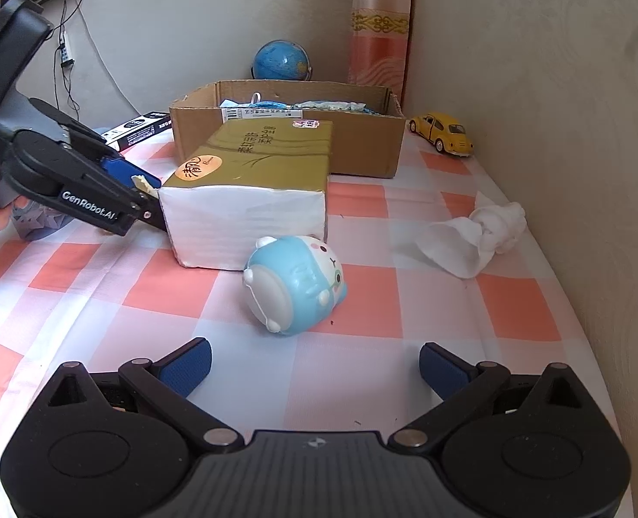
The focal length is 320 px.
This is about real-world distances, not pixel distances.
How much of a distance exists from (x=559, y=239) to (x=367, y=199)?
0.171m

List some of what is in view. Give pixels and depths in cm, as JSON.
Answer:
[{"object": "blue plush toy", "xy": [294, 284], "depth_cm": 13.7}, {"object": "white knotted cloth", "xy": [475, 236], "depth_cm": 19.2}, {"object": "yellow toy car", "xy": [442, 132], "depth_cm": 37.0}]

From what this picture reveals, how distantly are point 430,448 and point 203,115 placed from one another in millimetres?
306

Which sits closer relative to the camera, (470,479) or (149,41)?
(470,479)

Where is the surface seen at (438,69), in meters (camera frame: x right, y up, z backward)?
(0.231, 0.371, -0.518)

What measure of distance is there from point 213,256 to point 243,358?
0.070 meters

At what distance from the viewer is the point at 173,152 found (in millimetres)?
359

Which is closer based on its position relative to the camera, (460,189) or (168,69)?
(460,189)

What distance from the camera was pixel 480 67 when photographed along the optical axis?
343 mm

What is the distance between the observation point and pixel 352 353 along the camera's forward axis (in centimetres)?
15.5

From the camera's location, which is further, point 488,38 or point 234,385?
point 488,38

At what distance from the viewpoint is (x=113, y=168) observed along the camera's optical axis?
0.650 ft

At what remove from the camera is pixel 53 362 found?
132 millimetres

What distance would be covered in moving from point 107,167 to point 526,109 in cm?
38.1

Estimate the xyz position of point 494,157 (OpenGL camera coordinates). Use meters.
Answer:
(0.208, 0.122, -0.330)

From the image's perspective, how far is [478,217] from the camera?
0.198 meters

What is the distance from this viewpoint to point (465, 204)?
0.274 meters

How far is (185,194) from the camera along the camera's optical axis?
0.164 metres
